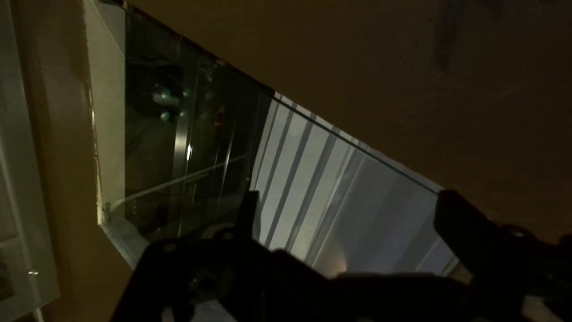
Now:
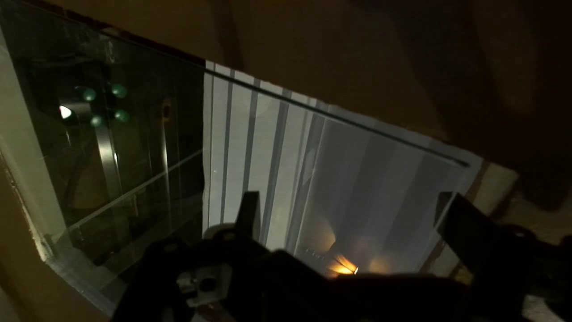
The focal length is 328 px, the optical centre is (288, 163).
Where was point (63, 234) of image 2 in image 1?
[120, 204]
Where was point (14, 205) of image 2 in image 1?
[90, 172]
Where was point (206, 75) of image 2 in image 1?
[273, 101]
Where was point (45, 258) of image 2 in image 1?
[101, 222]
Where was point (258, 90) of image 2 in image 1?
[313, 122]
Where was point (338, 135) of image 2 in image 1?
[372, 170]
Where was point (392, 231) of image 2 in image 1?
[402, 259]
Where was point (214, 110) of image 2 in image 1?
[273, 129]
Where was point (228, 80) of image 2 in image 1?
[290, 109]
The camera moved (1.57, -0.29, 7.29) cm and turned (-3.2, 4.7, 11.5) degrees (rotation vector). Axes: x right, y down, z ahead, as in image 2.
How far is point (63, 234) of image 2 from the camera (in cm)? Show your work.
Same point in image 1: (120, 204)
Lens distortion: small
With the camera's turn undone = (120, 204) rotated by (3.2, -4.7, -11.5) degrees = (97, 224)
Disparity in x = 97 − 63 = 34 px
Pixels from centre = 97 − 288 = -191 px
Depth = (focal length × move right − pixels from centre × move ahead) ÷ disparity = (328 × 1.57 − (-191) × 7.29) ÷ 34 = (514.96 − (-1392.39)) ÷ 34 = 1907.35 ÷ 34 = 56.1 cm
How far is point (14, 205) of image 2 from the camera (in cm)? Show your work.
Same point in image 1: (90, 172)
Lens distortion: small
With the camera's turn undone = (90, 172) rotated by (3.2, -4.7, -11.5) degrees = (57, 198)
Disparity in x = 57 − 14 = 43 px
Pixels from centre = 57 − 288 = -231 px
Depth = (focal length × move right − pixels from centre × move ahead) ÷ disparity = (328 × 1.57 − (-231) × 7.29) ÷ 43 = (514.96 − (-1683.99)) ÷ 43 = 2198.95 ÷ 43 = 51.1 cm
